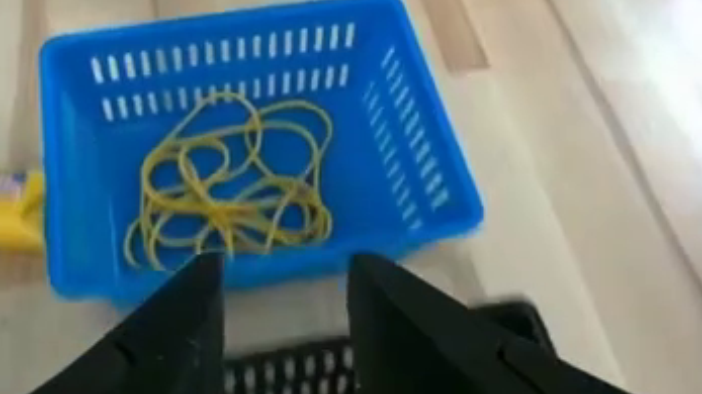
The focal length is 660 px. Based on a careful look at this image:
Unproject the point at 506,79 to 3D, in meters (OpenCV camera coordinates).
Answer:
(0.076, -0.059, 0.346)

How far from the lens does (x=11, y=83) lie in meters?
0.30

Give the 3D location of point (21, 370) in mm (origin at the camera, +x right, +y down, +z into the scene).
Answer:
(-130, 70, 245)

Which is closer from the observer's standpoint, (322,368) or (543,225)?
(322,368)

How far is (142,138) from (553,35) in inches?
8.66

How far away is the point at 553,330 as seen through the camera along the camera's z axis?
0.948 feet

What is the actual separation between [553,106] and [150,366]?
0.31 metres

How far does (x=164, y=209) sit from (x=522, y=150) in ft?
0.56

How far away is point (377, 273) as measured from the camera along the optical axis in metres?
0.10

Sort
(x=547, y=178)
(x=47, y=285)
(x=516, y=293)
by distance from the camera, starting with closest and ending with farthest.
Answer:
1. (x=47, y=285)
2. (x=516, y=293)
3. (x=547, y=178)

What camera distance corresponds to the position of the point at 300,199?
0.29 meters

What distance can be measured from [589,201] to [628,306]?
4.9 cm

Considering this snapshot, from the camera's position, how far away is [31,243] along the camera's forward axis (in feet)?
0.84

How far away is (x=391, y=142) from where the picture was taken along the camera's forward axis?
0.30m

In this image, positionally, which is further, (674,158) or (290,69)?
(674,158)

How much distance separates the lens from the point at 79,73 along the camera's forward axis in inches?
10.31

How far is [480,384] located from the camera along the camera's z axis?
66 millimetres

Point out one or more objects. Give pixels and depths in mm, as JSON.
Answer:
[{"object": "blue tray", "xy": [427, 152], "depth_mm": 267}]
